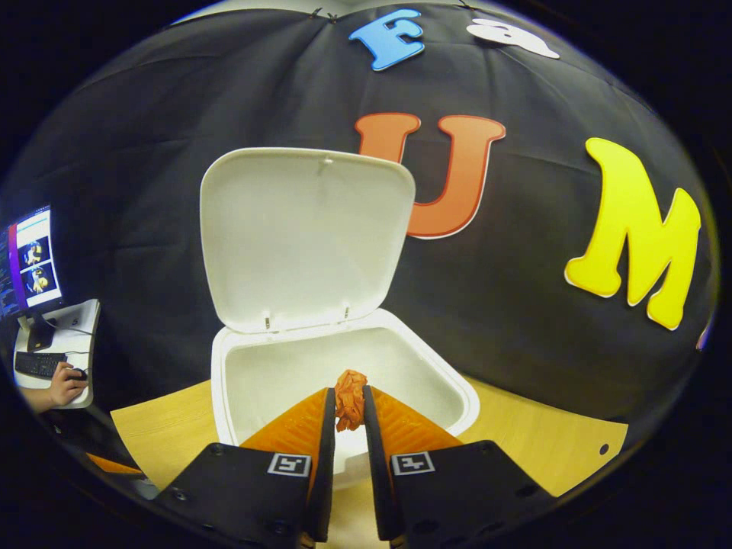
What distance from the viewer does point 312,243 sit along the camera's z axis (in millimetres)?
214

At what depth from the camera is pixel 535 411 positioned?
0.39 meters

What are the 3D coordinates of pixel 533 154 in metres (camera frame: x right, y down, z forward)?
(0.298, -0.240, 0.304)

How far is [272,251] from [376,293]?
13.7 centimetres

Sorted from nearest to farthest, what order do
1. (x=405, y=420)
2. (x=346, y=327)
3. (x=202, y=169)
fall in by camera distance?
(x=405, y=420) < (x=346, y=327) < (x=202, y=169)

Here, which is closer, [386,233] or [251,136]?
[386,233]

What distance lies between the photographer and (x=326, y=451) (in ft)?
0.23

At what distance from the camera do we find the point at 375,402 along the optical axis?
11.5cm

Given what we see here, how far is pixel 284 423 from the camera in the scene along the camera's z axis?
0.09 metres

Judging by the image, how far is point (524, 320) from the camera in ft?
1.27

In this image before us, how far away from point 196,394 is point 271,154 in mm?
527

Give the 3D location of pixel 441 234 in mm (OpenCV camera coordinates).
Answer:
(146, -87, 449)

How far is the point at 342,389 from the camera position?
0.13 meters

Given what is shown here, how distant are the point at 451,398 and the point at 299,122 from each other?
75.5 cm

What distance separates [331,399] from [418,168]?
474mm

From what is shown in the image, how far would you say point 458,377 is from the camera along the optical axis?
0.20 m

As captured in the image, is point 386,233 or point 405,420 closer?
point 405,420

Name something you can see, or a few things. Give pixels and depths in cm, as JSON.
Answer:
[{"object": "crumpled paper", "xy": [350, 398], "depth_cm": 12.5}]
